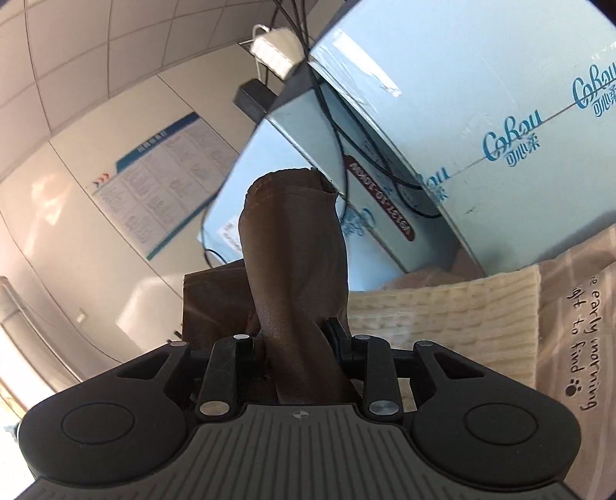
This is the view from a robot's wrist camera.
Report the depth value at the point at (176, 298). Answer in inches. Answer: around 71.7 in
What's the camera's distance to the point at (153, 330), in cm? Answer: around 169.3 cm
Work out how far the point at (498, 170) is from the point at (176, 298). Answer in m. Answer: around 1.955 m
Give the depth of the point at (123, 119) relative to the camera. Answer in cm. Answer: around 187.7 cm
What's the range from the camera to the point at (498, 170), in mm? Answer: around 160 mm
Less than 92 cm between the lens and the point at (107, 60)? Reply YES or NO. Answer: NO
